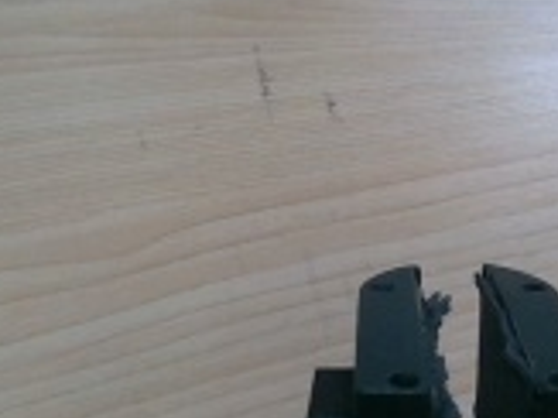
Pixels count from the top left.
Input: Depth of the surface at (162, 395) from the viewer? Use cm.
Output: The camera is 18.7 centimetres from the surface at (162, 395).
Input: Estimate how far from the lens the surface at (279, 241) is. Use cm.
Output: Looks like 21.9 centimetres.
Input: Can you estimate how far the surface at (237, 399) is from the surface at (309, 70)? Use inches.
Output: Approximately 5.2 inches.
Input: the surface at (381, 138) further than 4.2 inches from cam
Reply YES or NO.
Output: YES
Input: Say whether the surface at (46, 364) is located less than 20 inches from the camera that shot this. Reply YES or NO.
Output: YES
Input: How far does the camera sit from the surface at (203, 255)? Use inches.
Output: The camera is 8.6 inches from the surface at (203, 255).
